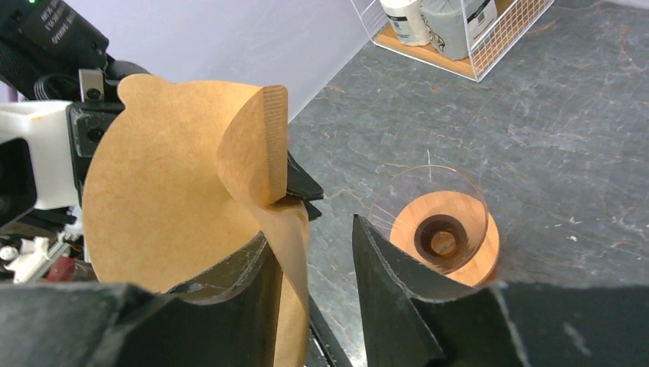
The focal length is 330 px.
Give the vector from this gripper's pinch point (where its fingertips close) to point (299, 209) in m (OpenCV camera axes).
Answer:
(-0.010, -0.004, 0.021)

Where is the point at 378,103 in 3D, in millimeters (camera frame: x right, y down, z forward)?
(118, -172, 704)

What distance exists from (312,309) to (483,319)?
0.584m

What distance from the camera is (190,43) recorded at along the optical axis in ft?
2.177

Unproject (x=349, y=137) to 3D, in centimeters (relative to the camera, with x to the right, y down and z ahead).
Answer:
(5.6, -10.0, 70.6)

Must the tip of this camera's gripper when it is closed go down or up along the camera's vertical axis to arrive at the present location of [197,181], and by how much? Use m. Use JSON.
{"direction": "up", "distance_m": 0.019}

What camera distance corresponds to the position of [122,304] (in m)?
0.034

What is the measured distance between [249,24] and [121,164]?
638mm

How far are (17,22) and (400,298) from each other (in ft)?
0.798

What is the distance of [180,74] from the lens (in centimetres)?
69.2

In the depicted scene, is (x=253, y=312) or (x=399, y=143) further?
(x=399, y=143)

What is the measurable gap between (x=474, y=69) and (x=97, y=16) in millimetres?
666

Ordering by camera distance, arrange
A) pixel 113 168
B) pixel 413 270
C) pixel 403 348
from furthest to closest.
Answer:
1. pixel 113 168
2. pixel 413 270
3. pixel 403 348

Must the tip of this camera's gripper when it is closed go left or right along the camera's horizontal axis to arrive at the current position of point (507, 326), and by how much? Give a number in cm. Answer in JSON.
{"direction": "right", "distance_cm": 2.0}

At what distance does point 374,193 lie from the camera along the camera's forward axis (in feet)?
2.016

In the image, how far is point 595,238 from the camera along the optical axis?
41.4cm

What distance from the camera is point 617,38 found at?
1.656 feet

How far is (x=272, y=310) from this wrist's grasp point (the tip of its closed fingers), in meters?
0.051

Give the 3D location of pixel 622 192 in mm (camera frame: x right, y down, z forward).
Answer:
(385, 10, 420)

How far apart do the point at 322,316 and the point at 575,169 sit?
0.446 meters

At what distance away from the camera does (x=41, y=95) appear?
0.199 m

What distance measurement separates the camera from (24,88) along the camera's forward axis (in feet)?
0.658

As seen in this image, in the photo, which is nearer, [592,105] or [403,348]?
[403,348]

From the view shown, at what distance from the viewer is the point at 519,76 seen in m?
0.562

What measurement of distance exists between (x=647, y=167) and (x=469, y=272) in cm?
29.5

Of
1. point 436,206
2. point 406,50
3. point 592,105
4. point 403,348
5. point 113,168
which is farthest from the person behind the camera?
point 406,50

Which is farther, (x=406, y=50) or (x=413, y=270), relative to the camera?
(x=406, y=50)
